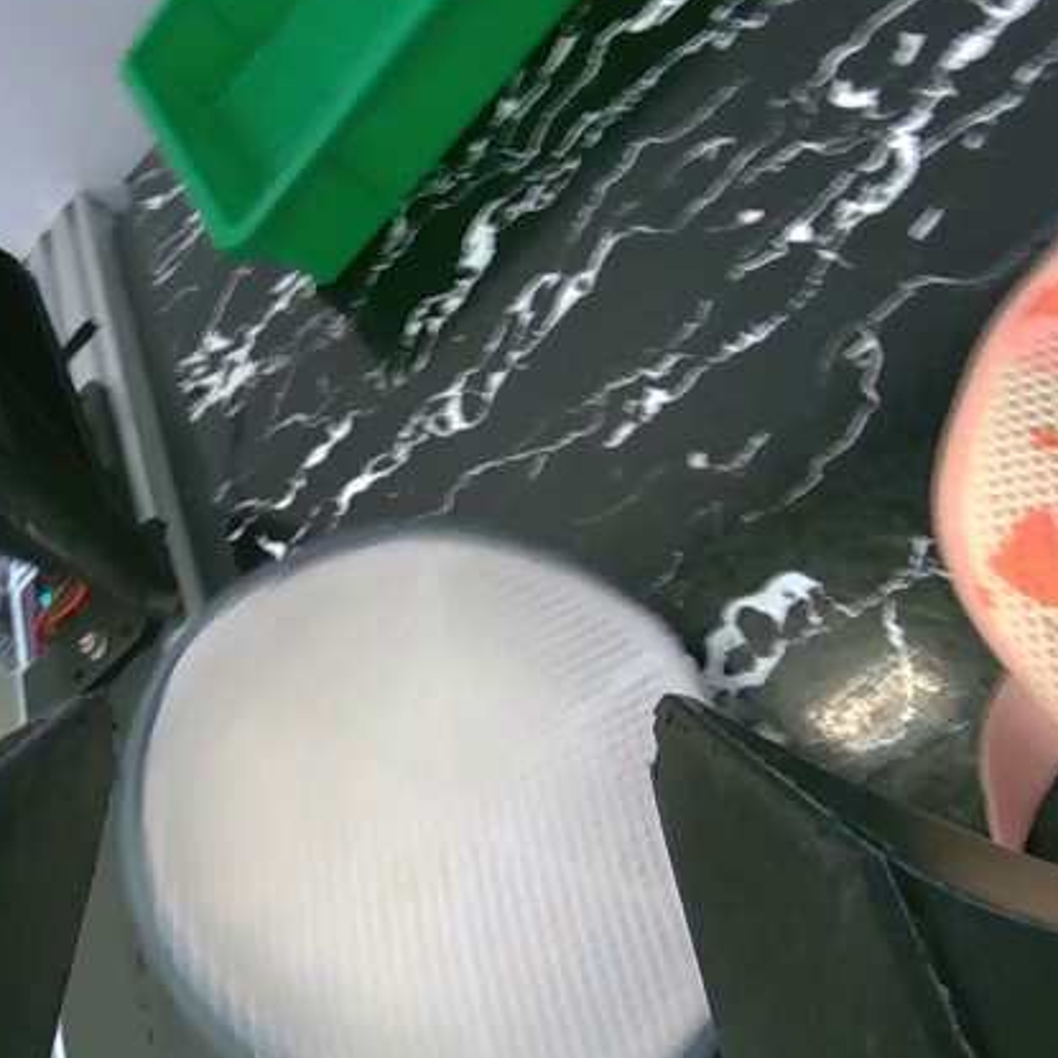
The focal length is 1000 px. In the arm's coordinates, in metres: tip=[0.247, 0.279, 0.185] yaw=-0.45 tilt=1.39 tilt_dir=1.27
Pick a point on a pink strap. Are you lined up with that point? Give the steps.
Pink strap: pixel (1026, 748)
Spot straight below the gripper: (776, 882)
Error right in the picture ≈ 0.066 m
Error up in the picture ≈ 0.021 m
Picture right, in the arm's axes = (cos(yaw), sin(yaw)) = (cos(-0.45), sin(-0.45)) = (0.900, -0.435)
Picture up, in the arm's axes = (-sin(yaw), cos(yaw)) = (0.435, 0.900)
Move = error right · picture right + error up · picture up = 0.066 · (0.900, -0.435) + 0.021 · (0.435, 0.900) = (0.069, -0.010) m
Goal = tip + move = (0.247, 0.279) + (0.069, -0.010) = (0.316, 0.269) m
Distance to move = √(0.069² + (-0.010)²) = 0.070 m
Lined up (within 0.02 m)? 0.070 ≥ 0.02, so no
